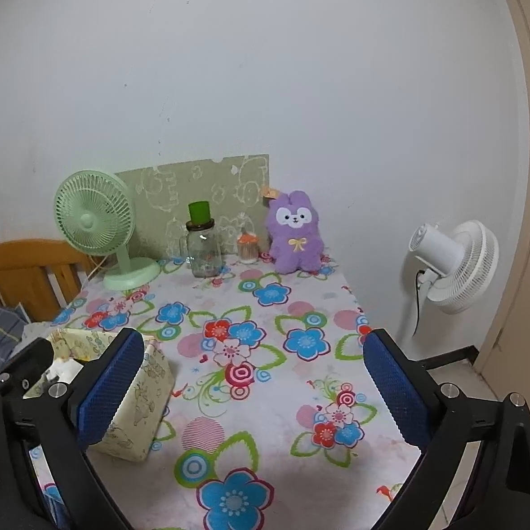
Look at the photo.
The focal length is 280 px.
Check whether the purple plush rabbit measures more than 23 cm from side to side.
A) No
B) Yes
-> A)
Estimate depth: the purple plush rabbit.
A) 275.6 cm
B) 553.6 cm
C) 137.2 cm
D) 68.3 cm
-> D)
